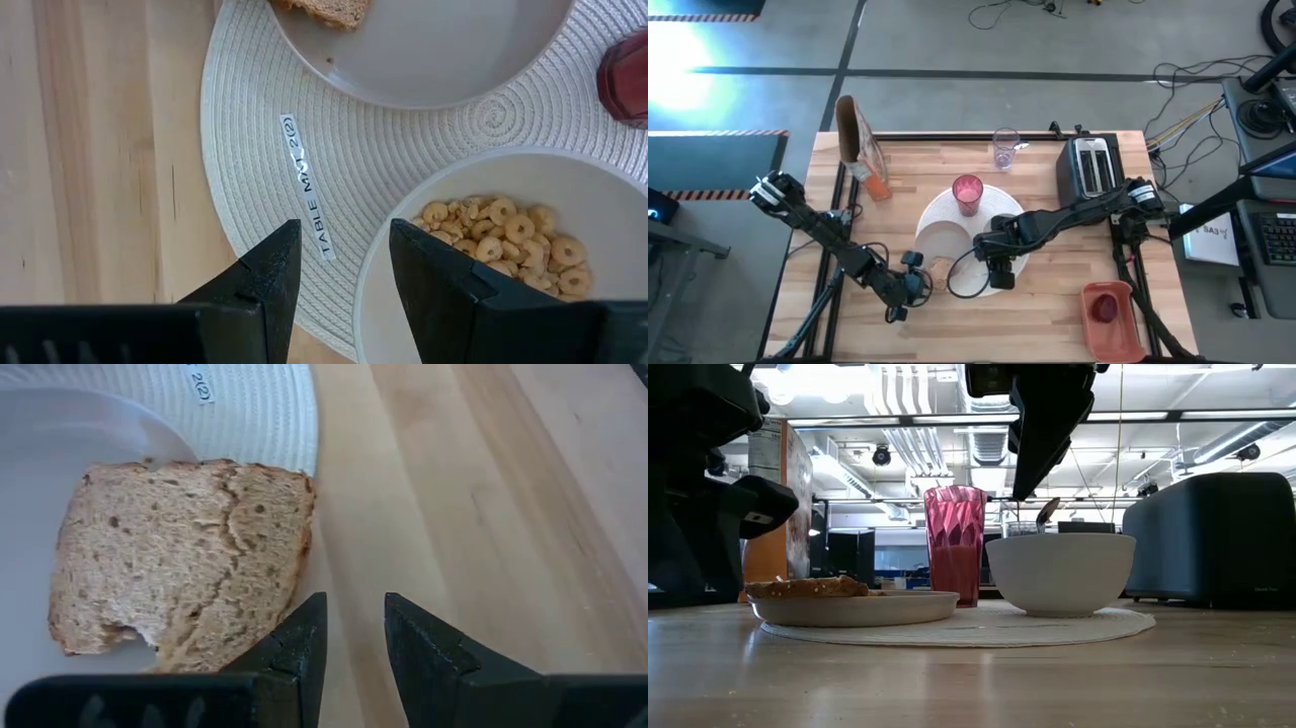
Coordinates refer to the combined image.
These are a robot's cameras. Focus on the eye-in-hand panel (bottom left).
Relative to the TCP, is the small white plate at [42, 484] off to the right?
No.
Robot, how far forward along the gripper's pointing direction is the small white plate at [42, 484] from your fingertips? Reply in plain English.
Looking down the gripper's axis, the fingertips are behind the small white plate at [42, 484] by 0.056 m.
